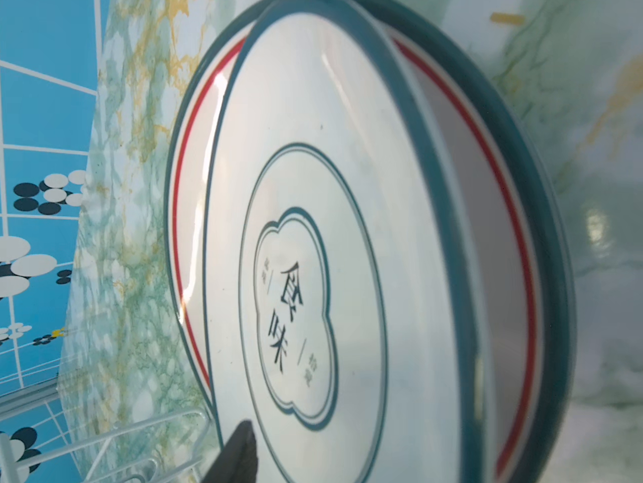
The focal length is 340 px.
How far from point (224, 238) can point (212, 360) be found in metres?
0.066

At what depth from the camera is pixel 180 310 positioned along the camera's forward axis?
20.0 centimetres

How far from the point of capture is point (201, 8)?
20.0 centimetres

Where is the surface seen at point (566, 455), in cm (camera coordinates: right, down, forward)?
(7.5, 6.2, 10.2)

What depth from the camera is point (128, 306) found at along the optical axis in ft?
1.181

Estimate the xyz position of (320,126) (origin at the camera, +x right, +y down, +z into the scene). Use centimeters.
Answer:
(0.0, -3.1, 9.8)

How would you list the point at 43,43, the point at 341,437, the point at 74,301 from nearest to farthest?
the point at 341,437, the point at 43,43, the point at 74,301

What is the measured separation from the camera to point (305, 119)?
105 millimetres

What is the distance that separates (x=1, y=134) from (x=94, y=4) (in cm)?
17.2

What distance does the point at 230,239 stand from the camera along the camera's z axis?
16.3 centimetres

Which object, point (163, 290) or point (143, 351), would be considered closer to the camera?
point (163, 290)

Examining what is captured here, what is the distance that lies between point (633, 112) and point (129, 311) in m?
0.411

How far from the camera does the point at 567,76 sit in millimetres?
91

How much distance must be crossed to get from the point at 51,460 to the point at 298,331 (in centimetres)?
98.7

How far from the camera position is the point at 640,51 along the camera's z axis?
8.1cm

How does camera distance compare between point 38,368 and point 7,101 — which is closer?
point 7,101

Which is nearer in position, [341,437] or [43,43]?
[341,437]

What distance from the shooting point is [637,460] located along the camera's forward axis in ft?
0.297

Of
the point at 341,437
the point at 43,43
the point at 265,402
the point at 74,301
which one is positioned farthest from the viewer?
the point at 74,301

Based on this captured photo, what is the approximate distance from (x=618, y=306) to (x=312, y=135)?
9.6cm

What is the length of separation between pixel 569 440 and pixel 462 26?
12.4 centimetres

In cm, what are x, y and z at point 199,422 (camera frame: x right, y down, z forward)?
(-10.1, 14.2, 27.8)

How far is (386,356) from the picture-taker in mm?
87
